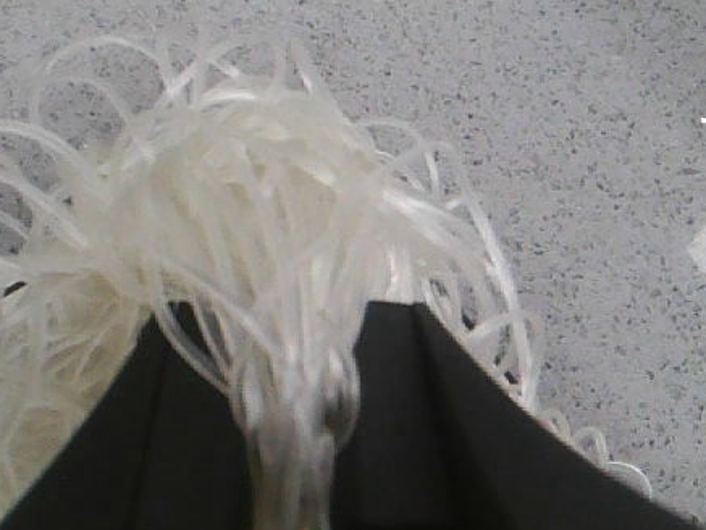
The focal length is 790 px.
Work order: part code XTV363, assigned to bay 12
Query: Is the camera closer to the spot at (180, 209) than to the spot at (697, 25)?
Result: Yes
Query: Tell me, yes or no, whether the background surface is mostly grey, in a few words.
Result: Yes, it is mostly grey.
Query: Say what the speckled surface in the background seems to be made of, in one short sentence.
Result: It seems to be made of stone or a terrazzo-like material.
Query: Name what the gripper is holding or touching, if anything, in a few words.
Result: A bunch of pale, noodle-like strands
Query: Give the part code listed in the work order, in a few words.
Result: XTV363
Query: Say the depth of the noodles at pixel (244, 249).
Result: 0.11 metres
